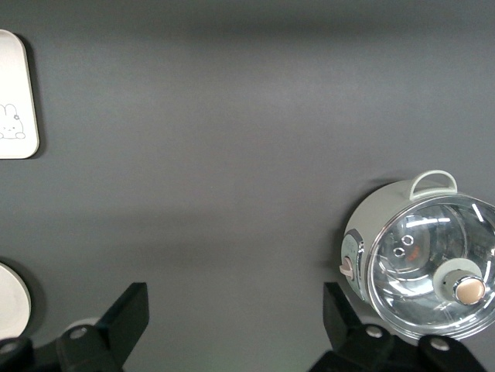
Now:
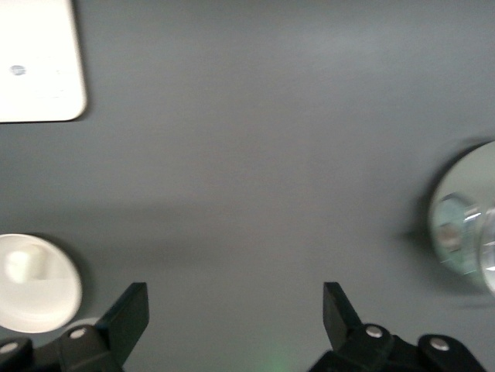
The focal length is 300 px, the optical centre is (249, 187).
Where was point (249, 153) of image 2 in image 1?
[181, 189]
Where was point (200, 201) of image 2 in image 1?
[140, 230]
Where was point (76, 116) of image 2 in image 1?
[30, 155]
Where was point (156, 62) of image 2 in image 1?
[100, 110]
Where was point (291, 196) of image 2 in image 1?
[220, 227]
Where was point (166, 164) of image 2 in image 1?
[110, 197]
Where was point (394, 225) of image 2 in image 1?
[312, 254]
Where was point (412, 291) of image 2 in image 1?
hidden
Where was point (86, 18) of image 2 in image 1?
[40, 73]
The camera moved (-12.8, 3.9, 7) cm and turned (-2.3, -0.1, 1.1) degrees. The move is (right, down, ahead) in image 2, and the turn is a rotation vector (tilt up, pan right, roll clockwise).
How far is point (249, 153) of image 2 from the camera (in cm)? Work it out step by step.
In image 1: (181, 189)
Lens distortion: small
Without the rotation = (181, 189) rotated by (2.3, 0.1, -1.1) degrees = (181, 178)
Parallax in x = 181 - 249 = -68 px
Pixels from centre = 181 - 249 = -68 px
Depth = (focal length * move right - pixels from centre * move ahead) / parallax = (300 * (-12.8) - (-68) * 7) / (-68) = (-3840 - (-476)) / (-68) = -3364 / (-68) = 49.5 cm
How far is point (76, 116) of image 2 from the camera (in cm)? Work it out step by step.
In image 1: (30, 155)
Lens distortion: small
Without the rotation = (30, 155) rotated by (2.3, 0.1, -1.1) degrees = (29, 147)
Parallax in x = 29 - 76 = -47 px
Pixels from centre = 29 - 249 = -220 px
Depth = (focal length * move right - pixels from centre * move ahead) / parallax = (300 * (-12.8) - (-220) * 7) / (-47) = (-3840 - (-1540)) / (-47) = -2300 / (-47) = 48.9 cm
